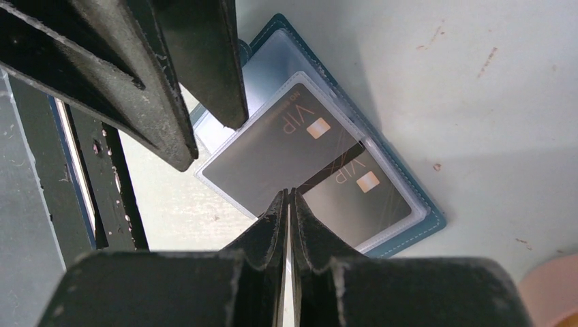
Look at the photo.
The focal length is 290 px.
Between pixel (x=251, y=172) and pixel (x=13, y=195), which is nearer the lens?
Pixel (x=251, y=172)
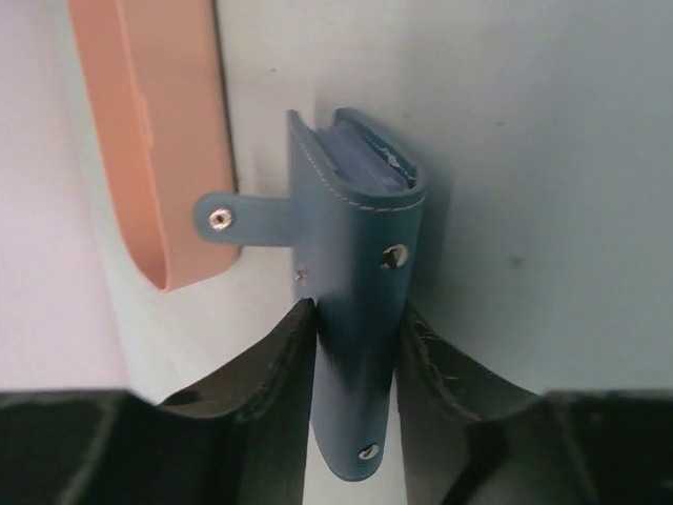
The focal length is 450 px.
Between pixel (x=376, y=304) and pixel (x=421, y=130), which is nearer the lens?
Pixel (x=376, y=304)
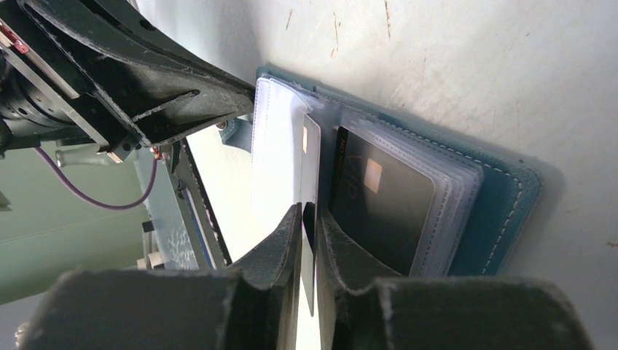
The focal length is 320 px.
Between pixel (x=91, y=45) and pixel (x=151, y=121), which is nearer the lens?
Pixel (x=91, y=45)
